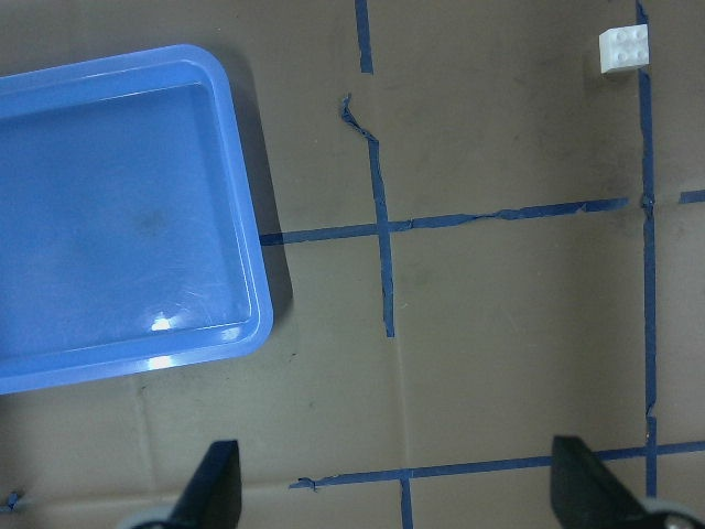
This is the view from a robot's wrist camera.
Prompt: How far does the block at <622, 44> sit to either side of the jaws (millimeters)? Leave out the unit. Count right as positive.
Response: 206

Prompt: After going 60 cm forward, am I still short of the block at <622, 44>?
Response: No

